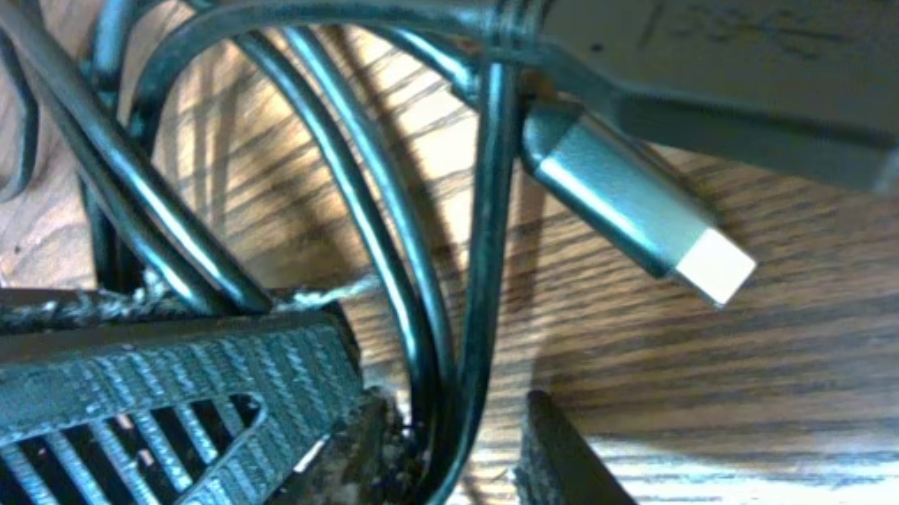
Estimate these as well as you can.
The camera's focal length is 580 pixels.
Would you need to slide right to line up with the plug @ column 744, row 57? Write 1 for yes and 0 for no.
1
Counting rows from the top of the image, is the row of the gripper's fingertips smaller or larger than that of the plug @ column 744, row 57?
larger
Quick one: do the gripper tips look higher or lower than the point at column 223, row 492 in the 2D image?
higher
